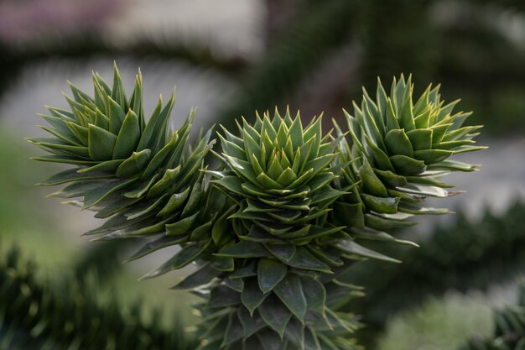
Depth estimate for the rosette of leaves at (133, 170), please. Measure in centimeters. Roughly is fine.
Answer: I'd say 58 centimeters.
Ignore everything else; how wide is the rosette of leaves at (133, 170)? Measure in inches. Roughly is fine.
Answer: Somewhere near 4 inches.
